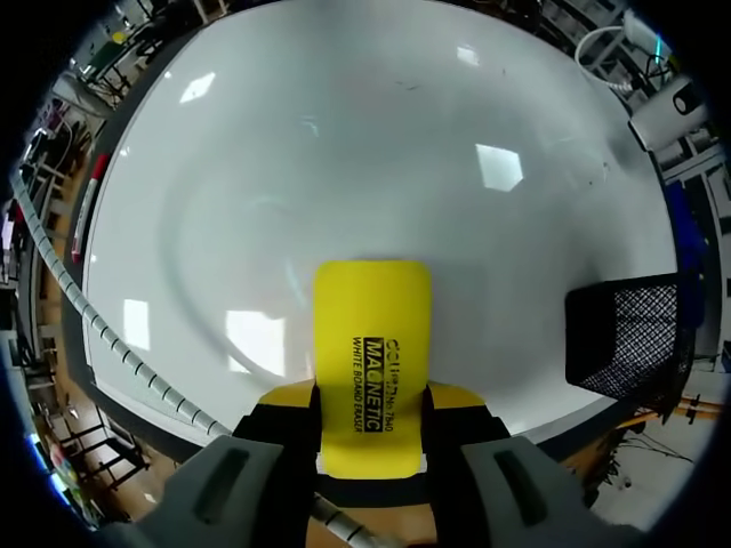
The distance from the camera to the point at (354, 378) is 4 inches.
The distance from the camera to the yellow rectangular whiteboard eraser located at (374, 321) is 4 inches.
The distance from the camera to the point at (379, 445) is 3 inches.
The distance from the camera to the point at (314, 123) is 5 inches.
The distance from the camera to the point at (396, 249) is 5 inches.
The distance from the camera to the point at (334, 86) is 5 inches.
